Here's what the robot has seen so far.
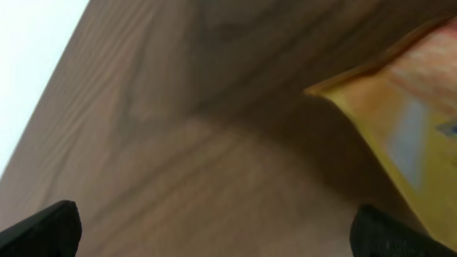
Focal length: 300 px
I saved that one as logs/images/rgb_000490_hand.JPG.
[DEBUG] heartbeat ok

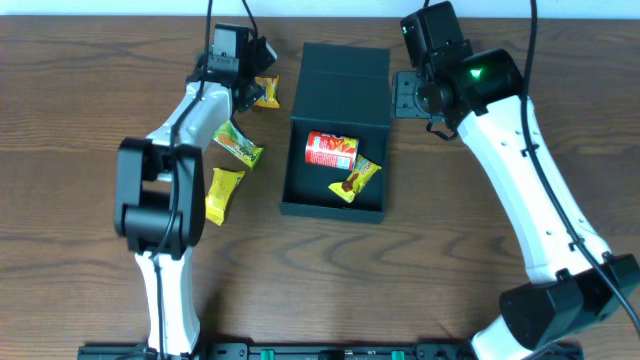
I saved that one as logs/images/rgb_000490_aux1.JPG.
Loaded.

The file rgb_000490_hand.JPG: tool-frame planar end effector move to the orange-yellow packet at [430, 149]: 6.4 centimetres to the right, then 2.5 centimetres up
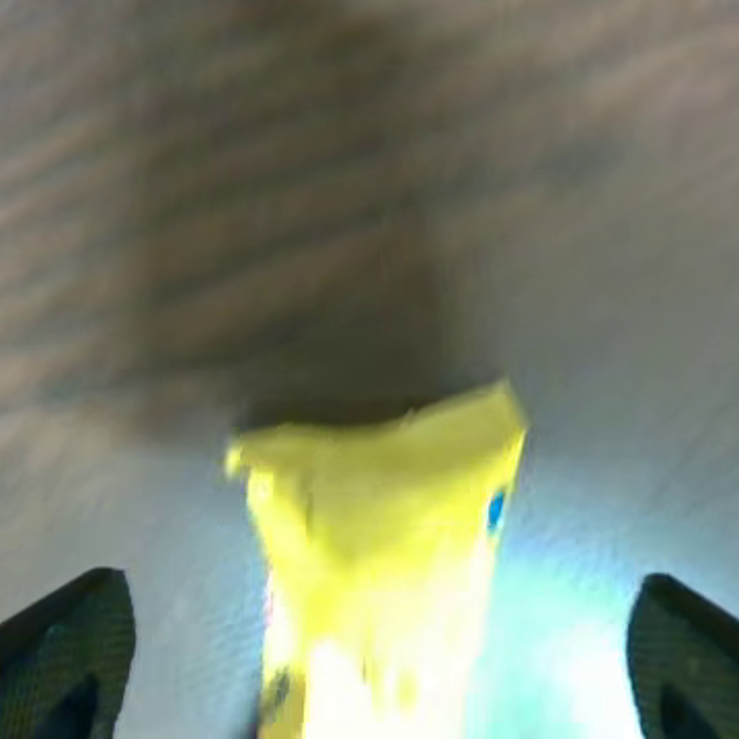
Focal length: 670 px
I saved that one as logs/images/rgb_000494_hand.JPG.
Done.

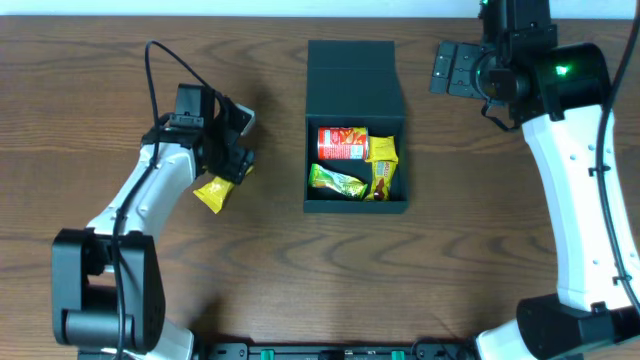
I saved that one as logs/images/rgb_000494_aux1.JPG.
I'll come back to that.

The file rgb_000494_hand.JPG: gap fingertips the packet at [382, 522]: 4.1 centimetres
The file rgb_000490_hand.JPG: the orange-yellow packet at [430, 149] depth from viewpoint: 8.5 centimetres
